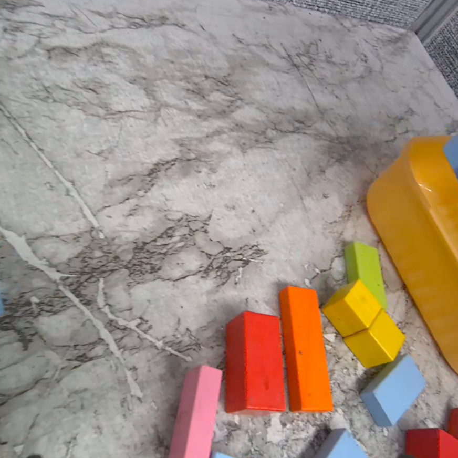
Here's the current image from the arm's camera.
<question>i wonder if the red block seen at [256, 382] is wider than 2 centimetres
(yes/no)</question>
<answer>Yes.</answer>
<question>What's the depth of the red block seen at [256, 382] in this frame?</question>
<answer>Roughly 21.5 centimetres.</answer>
